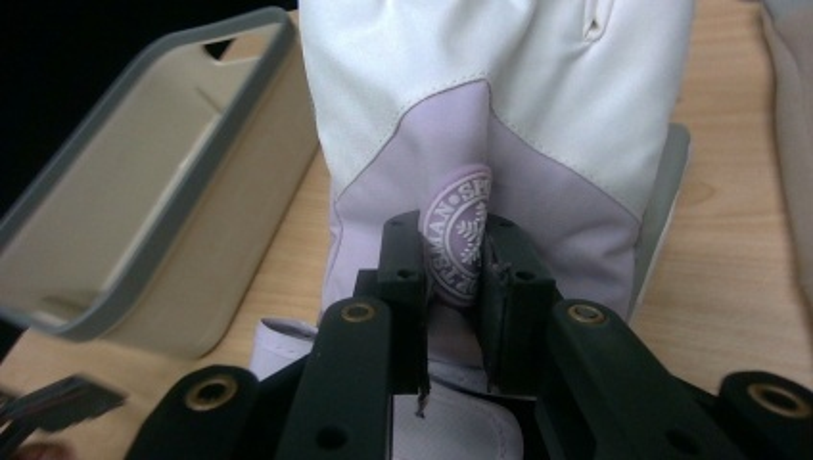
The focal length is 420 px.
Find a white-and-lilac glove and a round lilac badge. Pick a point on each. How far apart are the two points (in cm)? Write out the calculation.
White-and-lilac glove: at (499, 125), depth ≈ 9.4 cm
Round lilac badge: at (461, 238), depth ≈ 9.0 cm
Difference across the image ≈ 2.7 cm
Depth difference = 9.4 - 9.0 = 0.4 cm
Total distance = sqrt(difference across the image^2 + depth difference^2) = sqrt(2.7^2 + 0.4^2) = 2.7 cm
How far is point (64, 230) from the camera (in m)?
0.345
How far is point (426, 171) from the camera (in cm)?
9.2
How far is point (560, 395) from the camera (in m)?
0.070
